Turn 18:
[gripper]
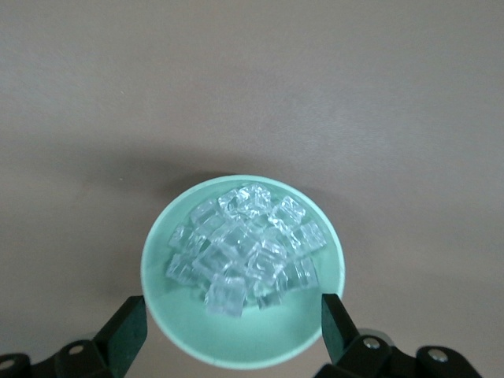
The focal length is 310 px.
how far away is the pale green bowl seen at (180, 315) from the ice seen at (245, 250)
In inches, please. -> The direct distance between the ice seen at (245, 250) and the pale green bowl seen at (180, 315) works out to 2.6 in.
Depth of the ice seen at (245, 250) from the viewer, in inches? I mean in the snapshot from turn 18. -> The ice seen at (245, 250) sits 8.7 in from the camera.
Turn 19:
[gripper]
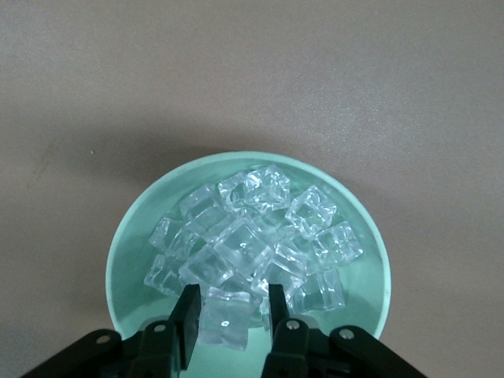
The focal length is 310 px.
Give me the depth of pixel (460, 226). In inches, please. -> Seen from the camera, pixel (460, 226) lies at a depth of 7.3 in.
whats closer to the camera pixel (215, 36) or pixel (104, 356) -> Between pixel (215, 36) and pixel (104, 356), the lens is nearest to pixel (104, 356).
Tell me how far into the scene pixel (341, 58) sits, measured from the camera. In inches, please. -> The z-distance from the camera to pixel (341, 58) is 6.8 in.
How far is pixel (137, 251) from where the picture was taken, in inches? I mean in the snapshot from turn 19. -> Pixel (137, 251) appears at a camera distance of 6.1 in.
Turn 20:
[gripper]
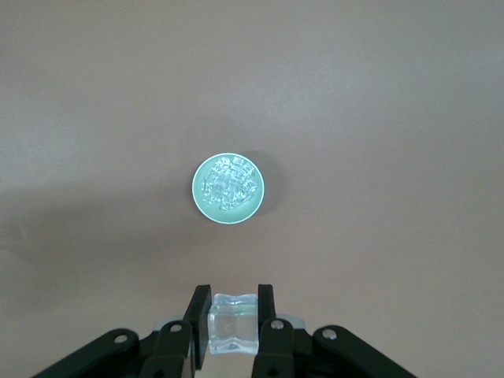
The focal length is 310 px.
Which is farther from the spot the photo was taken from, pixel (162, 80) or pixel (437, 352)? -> Of pixel (162, 80) and pixel (437, 352), the more distant from the viewpoint is pixel (437, 352).
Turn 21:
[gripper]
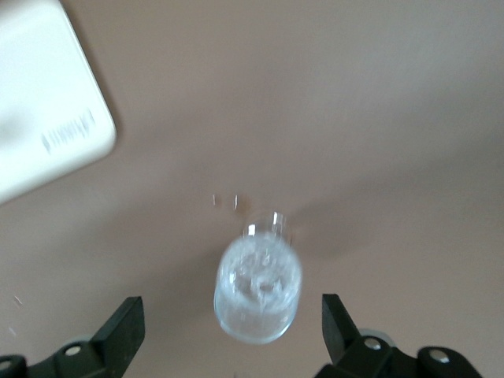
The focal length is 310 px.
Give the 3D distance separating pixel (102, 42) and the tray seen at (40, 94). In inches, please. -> The direct distance between pixel (102, 42) and the tray seen at (40, 94) works out to 4.6 in.
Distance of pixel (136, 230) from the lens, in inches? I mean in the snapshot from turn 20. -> Seen from the camera, pixel (136, 230) lies at a depth of 24.9 in.
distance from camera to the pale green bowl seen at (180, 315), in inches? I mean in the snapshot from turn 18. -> The pale green bowl seen at (180, 315) is at a depth of 8.6 in.
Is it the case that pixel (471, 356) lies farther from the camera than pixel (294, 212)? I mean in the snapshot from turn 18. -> Yes
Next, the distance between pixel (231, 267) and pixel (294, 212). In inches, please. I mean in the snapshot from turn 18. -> Measured in 3D, the distance from pixel (231, 267) to pixel (294, 212) is 2.5 in.
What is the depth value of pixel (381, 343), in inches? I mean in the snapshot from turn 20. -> Pixel (381, 343) appears at a camera distance of 26.7 in.
